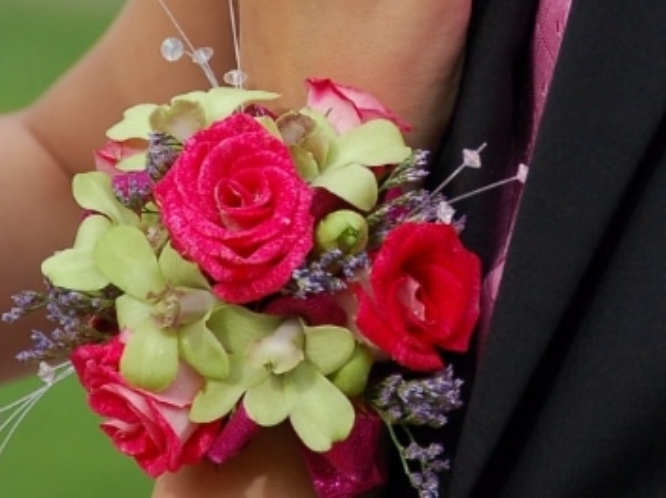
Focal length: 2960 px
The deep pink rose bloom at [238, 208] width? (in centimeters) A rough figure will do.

4 centimeters

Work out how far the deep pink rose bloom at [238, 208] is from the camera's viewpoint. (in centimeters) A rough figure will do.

74 centimeters

